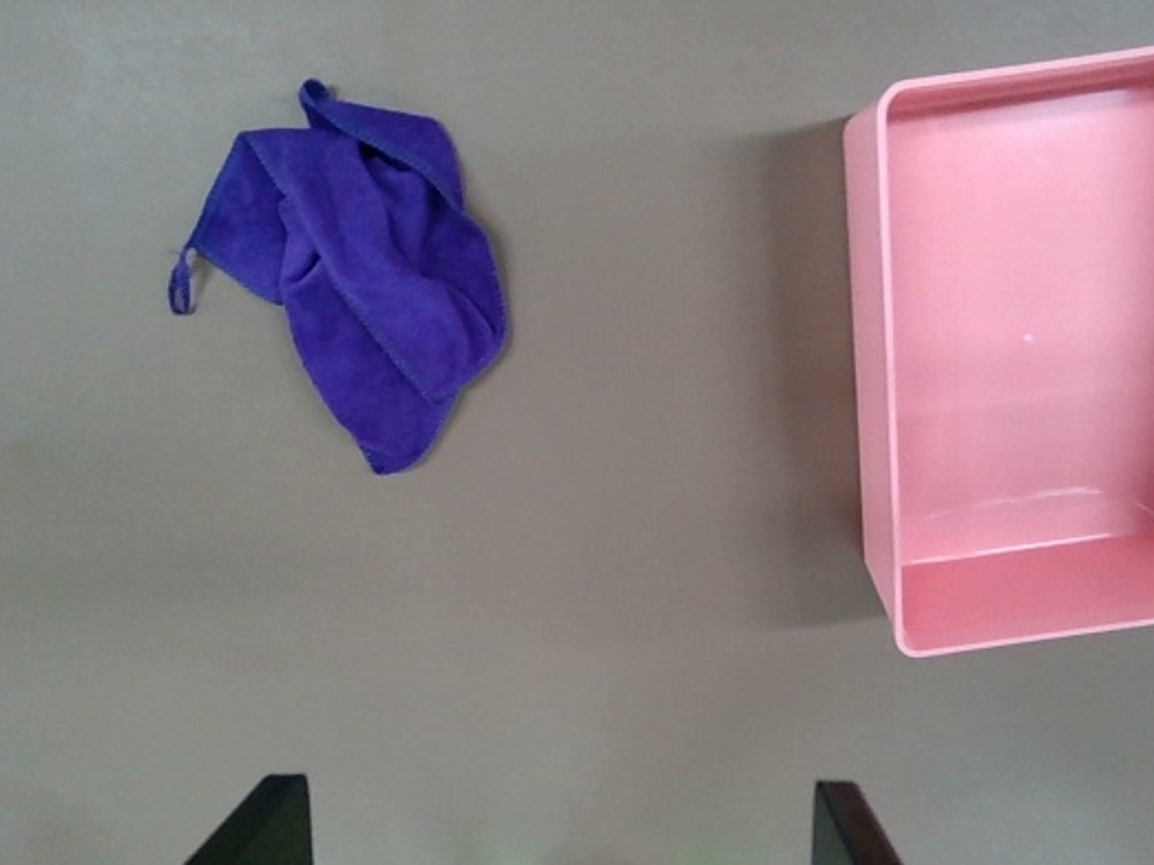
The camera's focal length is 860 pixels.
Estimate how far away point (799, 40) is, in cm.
49.1
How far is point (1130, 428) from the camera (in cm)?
57.4
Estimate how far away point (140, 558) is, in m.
0.588
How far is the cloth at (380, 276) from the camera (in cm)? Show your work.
Actual size ≈ 19.2 cm
Edge pixels: (229, 155), (490, 364)
Apparent size = √((490 - 229)² + (364 - 155)²) = 334 px
Distance = focal length × actual size / apparent size = 860 × 19.2 / 334 = 49.4 cm
